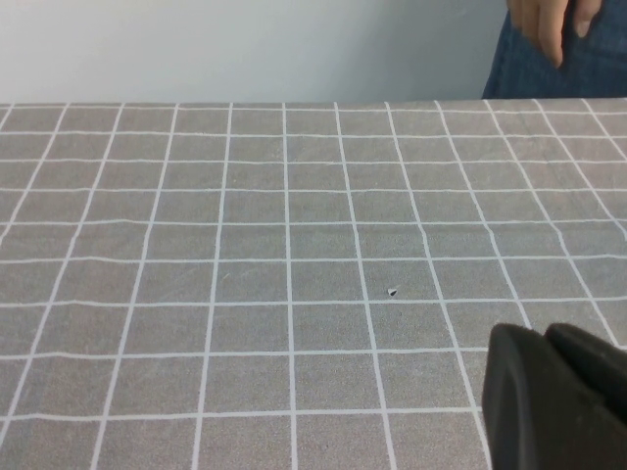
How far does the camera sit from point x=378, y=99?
78.1 centimeters
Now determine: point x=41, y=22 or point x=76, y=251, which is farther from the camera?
point x=41, y=22
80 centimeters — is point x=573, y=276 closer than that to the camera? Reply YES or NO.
YES
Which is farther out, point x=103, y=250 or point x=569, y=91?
point x=569, y=91
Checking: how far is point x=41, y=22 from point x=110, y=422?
51.0 centimeters
